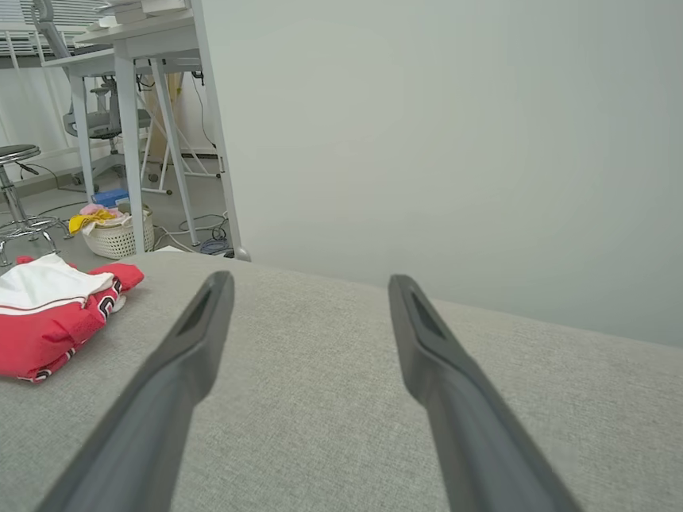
Between pixel (x=264, y=501) and pixel (x=345, y=29), what's the distance in cm? Round it. 60 centimetres
depth of pixel (x=401, y=88)
Measure in cm. Round it. 58 centimetres
Need to know how much deeper pixel (x=82, y=184) is than pixel (x=264, y=501). Measure in cm. Round it. 246 centimetres
please estimate depth for pixel (x=401, y=188)
Measure in cm. Round it. 64 centimetres
Which has more distance from the camera: pixel (x=345, y=29) or pixel (x=356, y=184)? pixel (x=356, y=184)
i need the depth for pixel (x=374, y=176)
Measure in cm. Round it. 66 centimetres
